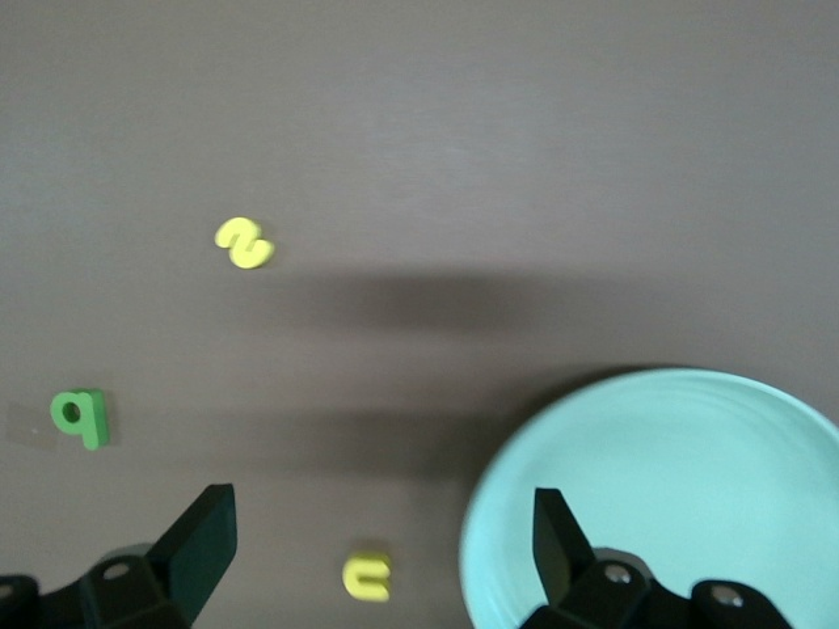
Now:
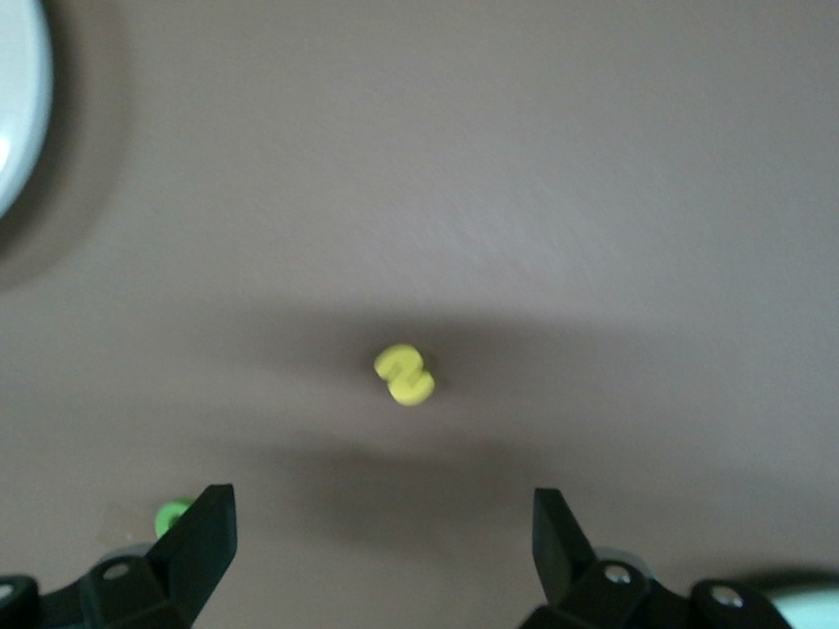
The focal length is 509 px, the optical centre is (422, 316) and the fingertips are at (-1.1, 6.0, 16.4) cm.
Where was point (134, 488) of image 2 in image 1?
[27, 386]
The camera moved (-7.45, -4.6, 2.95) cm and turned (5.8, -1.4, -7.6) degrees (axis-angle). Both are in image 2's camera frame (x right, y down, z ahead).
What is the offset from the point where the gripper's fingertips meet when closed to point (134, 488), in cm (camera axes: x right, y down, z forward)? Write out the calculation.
Same point in image 1: (27, 386)
Lens distortion: small
With the camera's turn undone = (27, 386) rotated by (-5.8, 1.4, 7.6) degrees = (32, 385)
Parallax in y = 385 - 488 = -103 px
Pixels from centre = 385 - 316 = 69 px
Depth = (focal length · move down - pixels from centre · move ahead) / parallax = (509 · (-4.6) - 69 · 2.95) / (-103) = (-2341.4 - 203.55) / (-103) = -2544.95 / (-103) = 24.7 cm
Right of the camera ≈ -14.2 cm
Down from the camera ≈ 8.4 cm
Offset = (right, down, depth) - fingertips = (-14.2, 8.4, 24.7) - (-1.1, 6.0, 16.4) = (-13.1, 2.4, 8.3) cm
Between the fingers? no
